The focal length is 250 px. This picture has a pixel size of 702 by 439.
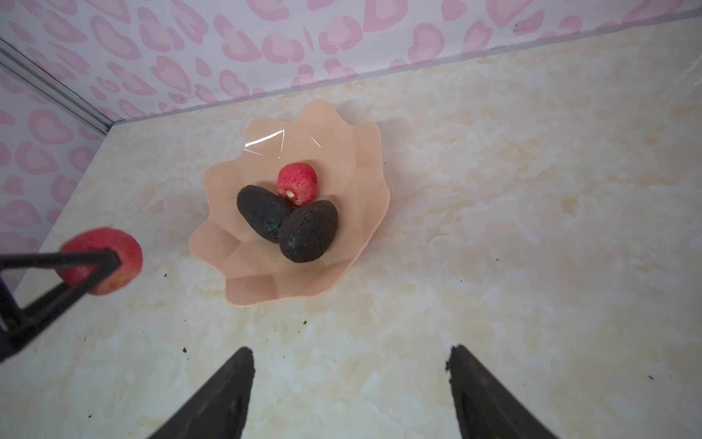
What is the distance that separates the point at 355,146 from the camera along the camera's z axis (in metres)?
0.315

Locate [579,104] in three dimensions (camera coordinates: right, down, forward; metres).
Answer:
(0.285, -0.134, 0.304)

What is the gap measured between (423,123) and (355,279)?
9.00 inches

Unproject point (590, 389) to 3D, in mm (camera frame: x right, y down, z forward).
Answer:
(200, 131, 203)

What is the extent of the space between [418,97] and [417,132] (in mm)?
65

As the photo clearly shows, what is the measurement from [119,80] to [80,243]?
1.631 feet

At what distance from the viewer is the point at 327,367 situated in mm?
261

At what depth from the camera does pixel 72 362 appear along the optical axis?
13.74 inches

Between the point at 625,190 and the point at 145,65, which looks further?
the point at 145,65

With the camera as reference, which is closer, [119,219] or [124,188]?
[119,219]

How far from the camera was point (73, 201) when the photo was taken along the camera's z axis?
0.509 meters

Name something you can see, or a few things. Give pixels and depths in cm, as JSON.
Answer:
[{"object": "fruit bowl", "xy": [228, 183], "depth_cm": 34.0}]

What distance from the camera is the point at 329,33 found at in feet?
1.328

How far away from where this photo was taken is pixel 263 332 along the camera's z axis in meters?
0.294

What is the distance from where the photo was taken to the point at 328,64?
450mm

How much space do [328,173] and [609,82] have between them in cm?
36.8

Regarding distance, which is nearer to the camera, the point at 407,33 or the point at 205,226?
the point at 205,226

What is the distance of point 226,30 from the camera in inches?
16.36
